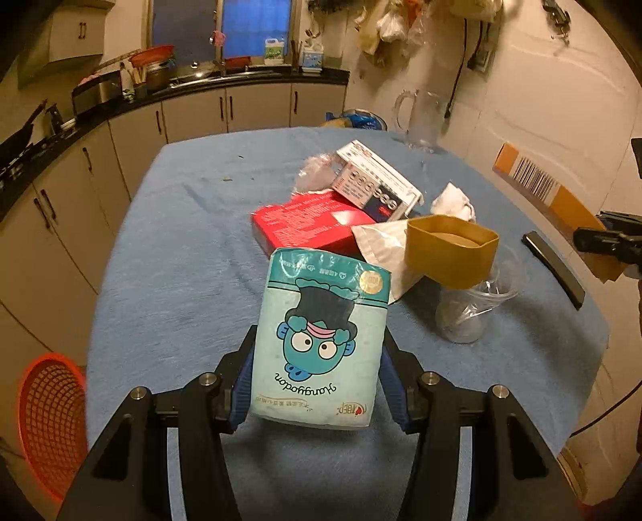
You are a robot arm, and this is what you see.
Relative to the camera, the surface at column 207, row 106 sits at a depth of 40 inches.
distance from the surface at column 403, row 285 to the surface at column 419, row 124 is roughly 18 inches
The depth of the surface at column 351, row 100 is 46 inches.
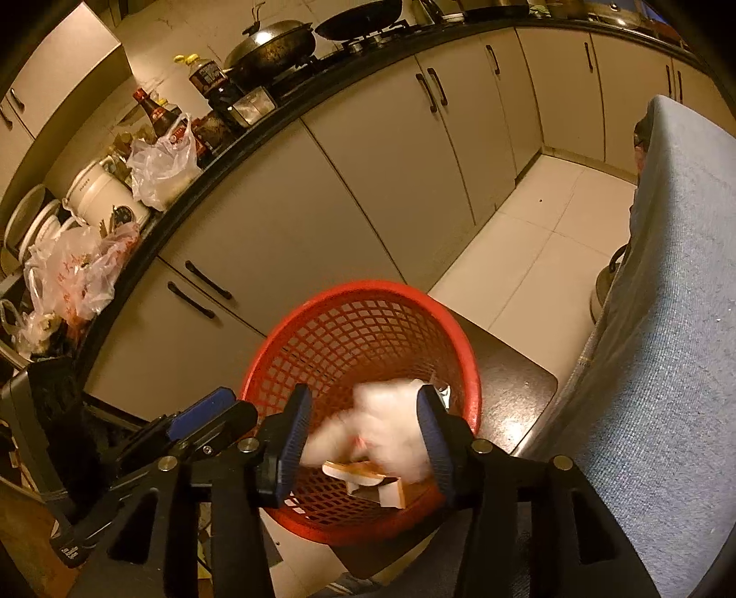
Relative to the camera, the surface at column 562, row 351 sits at a depth of 27 inches.
distance from the surface at column 230, row 462 to the surface at column 562, row 351 is roughly 35 inches
The depth of the surface at column 286, row 304 is 26 inches.
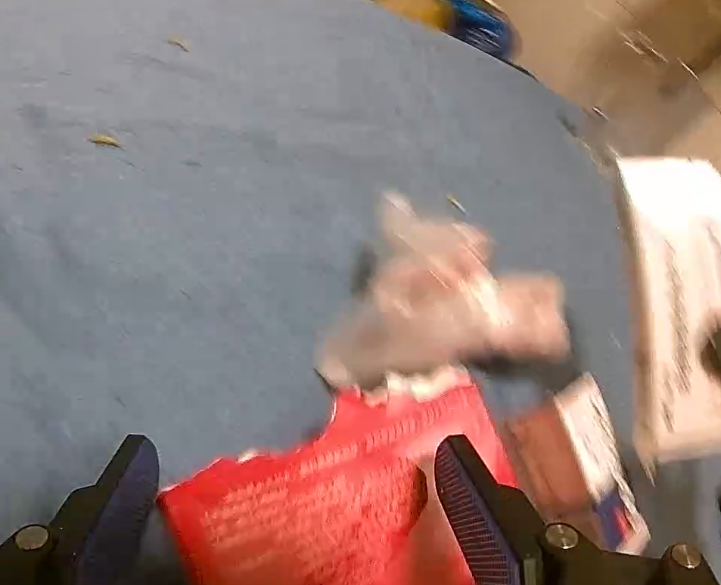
Relative to the camera, the surface at column 85, row 273 sits at a depth of 5 inches.
distance from the surface at column 136, row 290 to the surface at column 489, row 57 is roughly 17 inches
The depth of the surface at column 671, row 408 is 5 inches.
